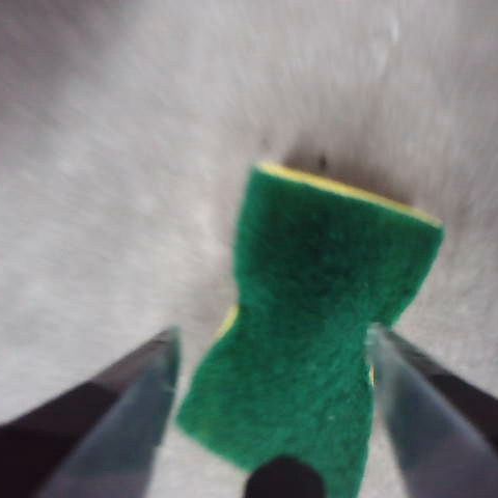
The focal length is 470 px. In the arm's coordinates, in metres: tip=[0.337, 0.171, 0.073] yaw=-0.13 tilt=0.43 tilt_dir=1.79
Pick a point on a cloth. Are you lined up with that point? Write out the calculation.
Cloth: at (314, 323)
Where the gripper would land: (285, 328)
Error right in the image ≈ 0.009 m
Error up in the image ≈ 0.002 m
Image right, in the arm's axes = (cos(yaw), sin(yaw)) = (cos(-0.13), sin(-0.13)) = (0.992, -0.130)
Image up, in the arm's axes = (-sin(yaw), cos(yaw)) = (0.130, 0.992)
Move = error right * image right + error up * image up = 0.009 * (0.992, -0.130) + 0.002 * (0.130, 0.992) = (0.009, 0.001) m
New position = tip + move = (0.337, 0.171) + (0.009, 0.001) = (0.346, 0.172) m
Distance to move = sqrt(0.009^2 + 0.001^2) = 0.009 m
Lined up (within 0.02 m)? 0.009 < 0.02, so yes
